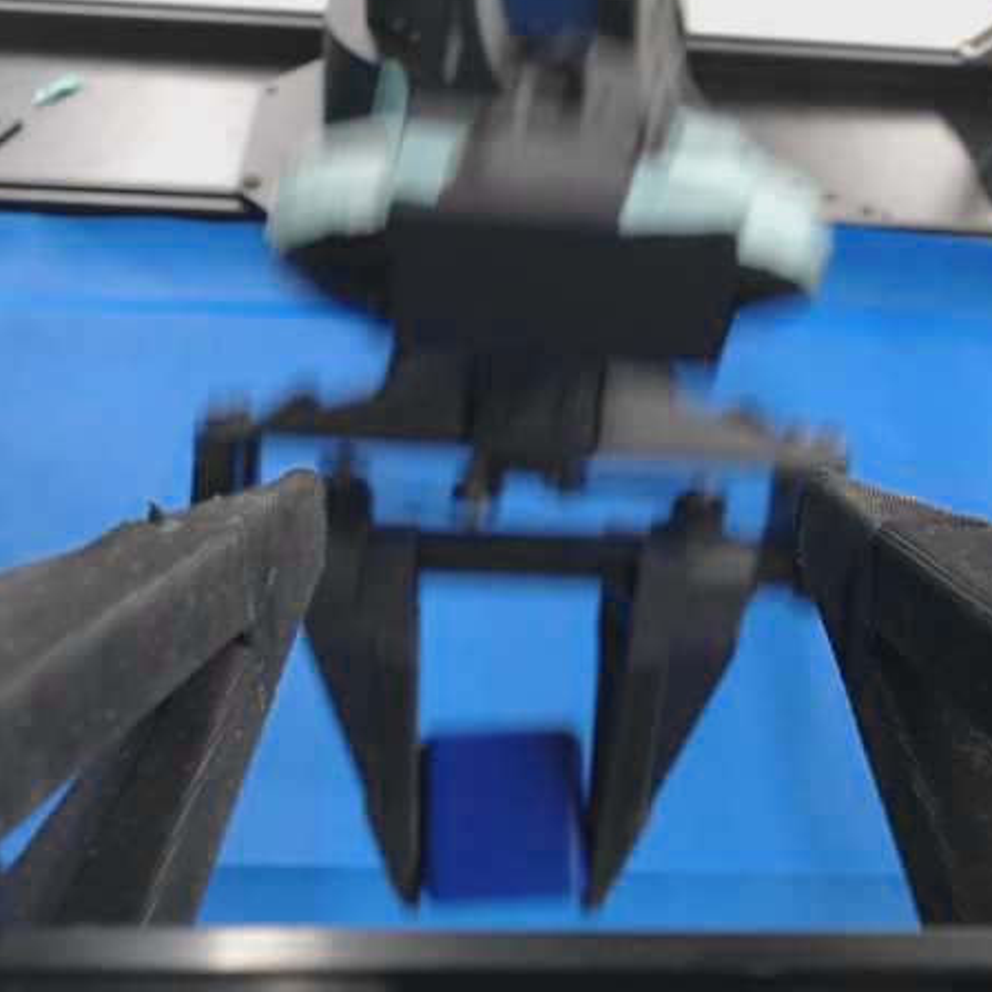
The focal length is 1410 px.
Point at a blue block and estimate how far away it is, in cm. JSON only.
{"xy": [501, 815], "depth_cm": 28.1}
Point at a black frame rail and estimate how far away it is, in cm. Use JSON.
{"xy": [120, 25], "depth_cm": 75.2}
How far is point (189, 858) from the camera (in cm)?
12.8
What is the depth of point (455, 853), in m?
0.279
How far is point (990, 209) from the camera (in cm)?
71.3
